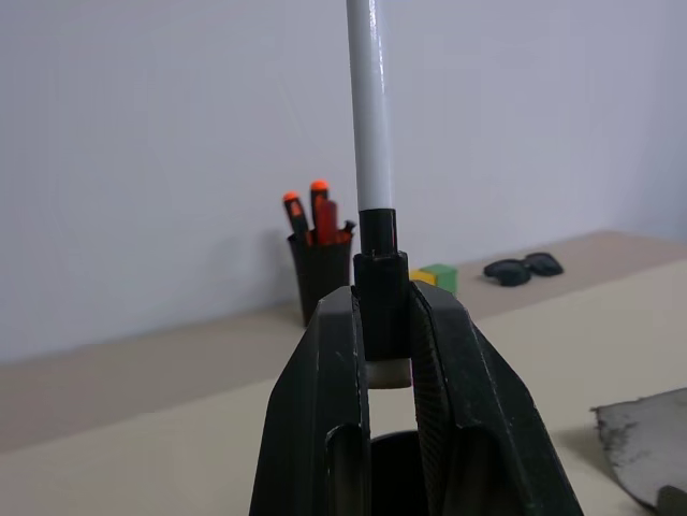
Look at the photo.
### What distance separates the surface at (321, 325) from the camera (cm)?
roughly 7.8 centimetres

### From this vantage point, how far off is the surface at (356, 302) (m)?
roughly 0.093 metres

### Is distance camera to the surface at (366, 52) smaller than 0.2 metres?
yes

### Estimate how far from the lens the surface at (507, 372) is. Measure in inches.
roughly 2.7 inches

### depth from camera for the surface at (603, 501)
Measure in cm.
roughly 26.8 centimetres

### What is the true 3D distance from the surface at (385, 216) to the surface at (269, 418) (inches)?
roughly 2.1 inches

